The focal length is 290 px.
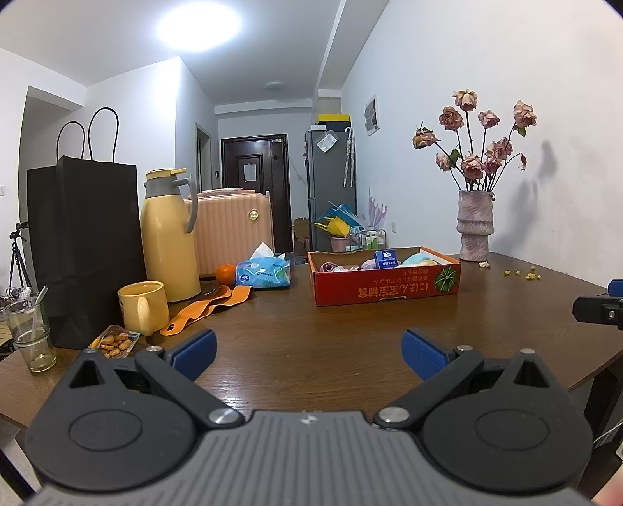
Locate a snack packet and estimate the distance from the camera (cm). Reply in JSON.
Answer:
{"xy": [113, 343], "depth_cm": 37.8}

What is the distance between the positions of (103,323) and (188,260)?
0.907ft

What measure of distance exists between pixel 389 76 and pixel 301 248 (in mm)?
3220

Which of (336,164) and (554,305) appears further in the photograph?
(336,164)

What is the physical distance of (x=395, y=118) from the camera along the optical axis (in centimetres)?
196.8

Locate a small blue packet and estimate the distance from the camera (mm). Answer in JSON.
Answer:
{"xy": [384, 259], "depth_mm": 719}

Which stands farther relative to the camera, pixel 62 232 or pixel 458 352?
pixel 62 232

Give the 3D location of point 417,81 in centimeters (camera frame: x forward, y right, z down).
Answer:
(149.6, 67.6, -112.9)

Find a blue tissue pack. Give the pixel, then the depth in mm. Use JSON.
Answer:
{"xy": [264, 273], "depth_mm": 703}

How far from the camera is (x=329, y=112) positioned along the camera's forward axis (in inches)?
148.58

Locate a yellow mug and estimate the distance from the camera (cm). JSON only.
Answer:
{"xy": [142, 306], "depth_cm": 42.2}

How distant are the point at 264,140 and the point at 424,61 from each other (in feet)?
12.912

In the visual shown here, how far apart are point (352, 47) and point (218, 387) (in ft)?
10.558

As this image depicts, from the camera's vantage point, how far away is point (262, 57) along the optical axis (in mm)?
2851

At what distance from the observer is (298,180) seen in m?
5.019

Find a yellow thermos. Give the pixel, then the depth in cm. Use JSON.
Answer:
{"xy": [168, 238], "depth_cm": 60.4}

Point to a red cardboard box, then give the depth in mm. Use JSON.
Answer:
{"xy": [386, 286], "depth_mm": 581}

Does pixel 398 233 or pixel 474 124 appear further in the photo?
pixel 398 233

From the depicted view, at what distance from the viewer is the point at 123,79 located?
240.4 centimetres

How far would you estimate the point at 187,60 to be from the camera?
2591 mm

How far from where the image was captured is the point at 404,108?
1.780m

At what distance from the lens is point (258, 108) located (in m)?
4.470

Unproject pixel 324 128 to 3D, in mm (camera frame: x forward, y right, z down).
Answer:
(3234, 164, -1575)
